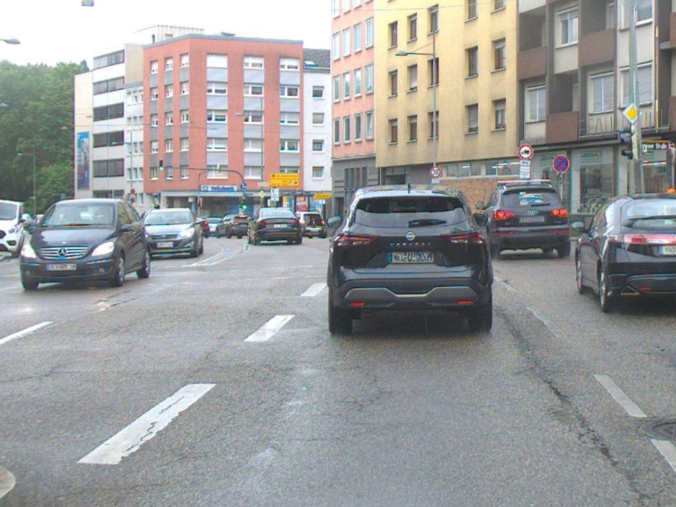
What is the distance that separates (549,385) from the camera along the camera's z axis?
31.9 feet

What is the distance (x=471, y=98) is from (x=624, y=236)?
46.2 m

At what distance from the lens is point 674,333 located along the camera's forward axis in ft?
41.7

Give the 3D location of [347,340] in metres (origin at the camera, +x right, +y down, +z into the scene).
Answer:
(0.11, 0.89, 12.88)

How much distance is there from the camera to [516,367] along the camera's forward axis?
10597 mm

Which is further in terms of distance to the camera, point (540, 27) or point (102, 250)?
point (540, 27)

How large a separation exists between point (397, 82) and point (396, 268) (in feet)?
193

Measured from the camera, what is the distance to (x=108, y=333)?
14.3 m

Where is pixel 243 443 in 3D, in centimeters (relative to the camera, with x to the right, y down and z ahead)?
(-58, 114, 764)

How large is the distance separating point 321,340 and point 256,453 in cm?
540

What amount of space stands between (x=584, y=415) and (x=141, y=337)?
6.57 meters

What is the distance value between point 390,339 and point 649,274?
367cm

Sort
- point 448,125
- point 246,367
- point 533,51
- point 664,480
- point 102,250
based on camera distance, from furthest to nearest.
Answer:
point 448,125
point 533,51
point 102,250
point 246,367
point 664,480

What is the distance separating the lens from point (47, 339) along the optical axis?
14.0 meters

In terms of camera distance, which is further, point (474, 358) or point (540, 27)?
point (540, 27)

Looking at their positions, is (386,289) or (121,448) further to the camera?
(386,289)

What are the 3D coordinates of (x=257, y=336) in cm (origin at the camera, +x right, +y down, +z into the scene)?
(-86, 86, 1313)

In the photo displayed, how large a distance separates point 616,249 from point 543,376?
4.66 meters

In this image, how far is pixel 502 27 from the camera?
56.1 m

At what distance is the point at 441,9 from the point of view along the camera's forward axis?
2501 inches

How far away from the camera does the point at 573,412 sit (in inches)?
338

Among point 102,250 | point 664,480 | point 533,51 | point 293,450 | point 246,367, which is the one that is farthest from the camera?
point 533,51

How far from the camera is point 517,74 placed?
54.7 m
